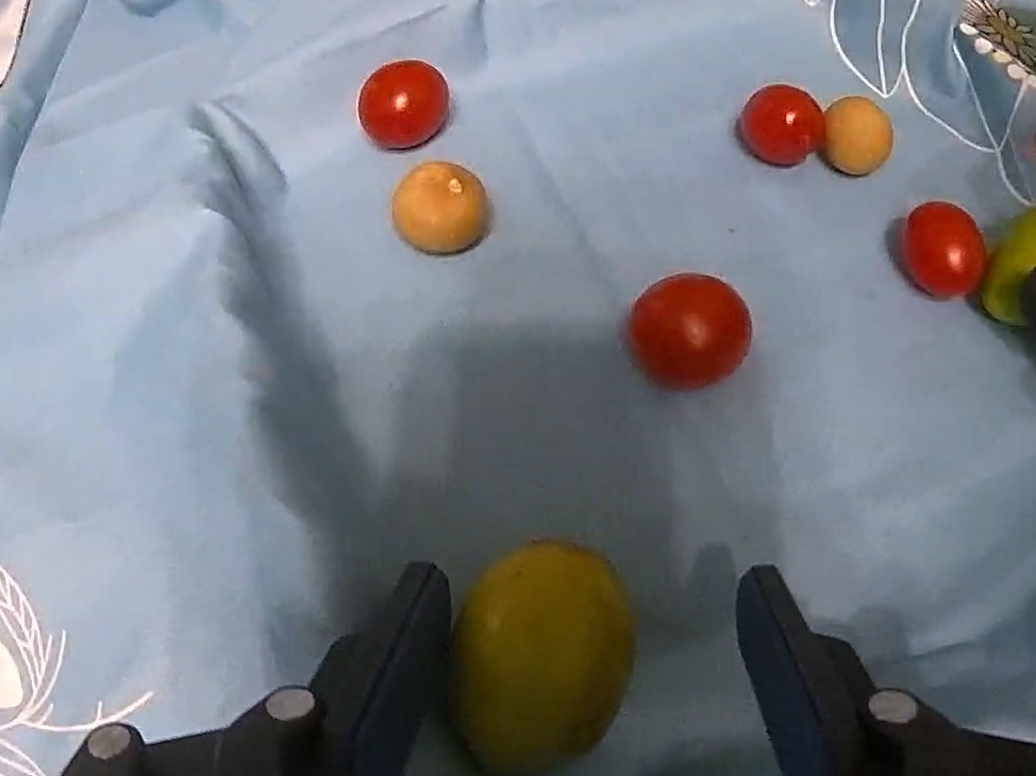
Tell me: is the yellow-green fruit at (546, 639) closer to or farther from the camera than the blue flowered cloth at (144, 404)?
closer

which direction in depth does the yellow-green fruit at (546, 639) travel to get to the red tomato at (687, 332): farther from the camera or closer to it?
farther

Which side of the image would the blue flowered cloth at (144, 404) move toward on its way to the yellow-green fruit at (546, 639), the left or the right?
right

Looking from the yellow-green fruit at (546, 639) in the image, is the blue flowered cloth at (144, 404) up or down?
up

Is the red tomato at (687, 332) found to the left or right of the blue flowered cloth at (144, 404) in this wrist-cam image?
right

